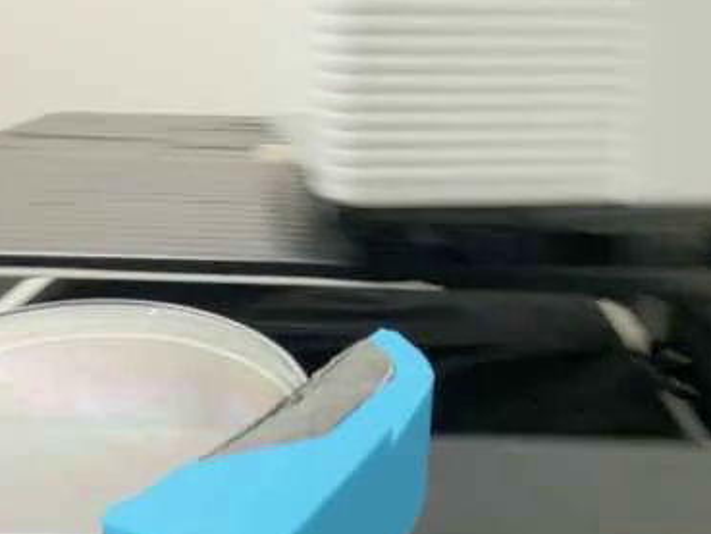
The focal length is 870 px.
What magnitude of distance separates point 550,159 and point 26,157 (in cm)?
50.9

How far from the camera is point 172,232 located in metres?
0.489

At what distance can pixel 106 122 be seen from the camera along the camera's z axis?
3.111 feet

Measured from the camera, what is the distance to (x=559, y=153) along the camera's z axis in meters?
0.362

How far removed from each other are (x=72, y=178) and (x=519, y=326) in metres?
0.441

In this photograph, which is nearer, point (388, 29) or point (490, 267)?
point (388, 29)

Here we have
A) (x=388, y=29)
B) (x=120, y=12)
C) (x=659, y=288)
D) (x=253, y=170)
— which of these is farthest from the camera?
(x=120, y=12)

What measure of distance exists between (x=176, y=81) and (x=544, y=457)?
36.65 inches

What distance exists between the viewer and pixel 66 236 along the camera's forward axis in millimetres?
476

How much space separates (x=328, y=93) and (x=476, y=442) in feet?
0.527

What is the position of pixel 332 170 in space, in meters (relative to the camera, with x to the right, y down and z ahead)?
(-0.010, -0.041, 0.367)

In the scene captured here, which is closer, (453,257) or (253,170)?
(453,257)

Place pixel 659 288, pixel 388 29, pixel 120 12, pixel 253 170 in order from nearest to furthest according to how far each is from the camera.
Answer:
pixel 388 29 < pixel 659 288 < pixel 253 170 < pixel 120 12

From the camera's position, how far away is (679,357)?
2.264ft

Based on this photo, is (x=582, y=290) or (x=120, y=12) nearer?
(x=582, y=290)

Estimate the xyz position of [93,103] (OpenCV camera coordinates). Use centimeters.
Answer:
(-33.4, -20.9, 111.0)

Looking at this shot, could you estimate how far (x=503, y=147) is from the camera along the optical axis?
14.18 inches

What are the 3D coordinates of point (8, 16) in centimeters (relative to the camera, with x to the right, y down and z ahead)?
(-43.0, -31.1, 108.1)

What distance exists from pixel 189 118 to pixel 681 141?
28.11 inches

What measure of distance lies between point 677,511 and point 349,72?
0.667 feet

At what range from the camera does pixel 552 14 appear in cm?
34.4

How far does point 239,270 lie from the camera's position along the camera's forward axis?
1.445ft

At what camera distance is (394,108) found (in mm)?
352
